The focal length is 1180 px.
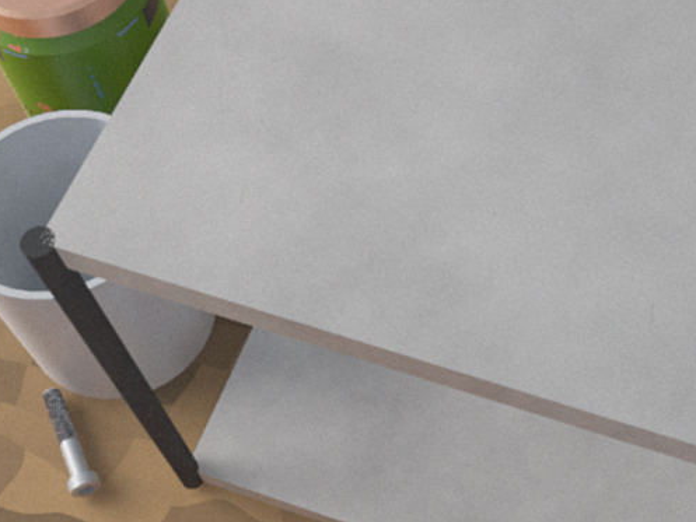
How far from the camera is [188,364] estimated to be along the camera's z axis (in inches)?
20.11

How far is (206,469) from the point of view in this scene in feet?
1.557

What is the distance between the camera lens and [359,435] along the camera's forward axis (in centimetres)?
47.5

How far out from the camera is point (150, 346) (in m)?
0.479

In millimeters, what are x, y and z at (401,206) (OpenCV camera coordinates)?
(14, -15, 315)

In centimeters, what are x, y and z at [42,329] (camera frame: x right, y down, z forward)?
(-11.4, 2.6, 45.2)

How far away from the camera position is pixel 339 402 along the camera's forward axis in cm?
48.3

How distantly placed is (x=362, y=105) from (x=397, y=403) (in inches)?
7.08

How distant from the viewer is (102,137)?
1.101 feet

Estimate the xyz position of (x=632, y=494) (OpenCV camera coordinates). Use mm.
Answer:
(111, 91, 451)

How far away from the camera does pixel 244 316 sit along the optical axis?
12.27 inches

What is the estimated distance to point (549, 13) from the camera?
34.3 centimetres

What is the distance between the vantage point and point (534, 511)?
452mm
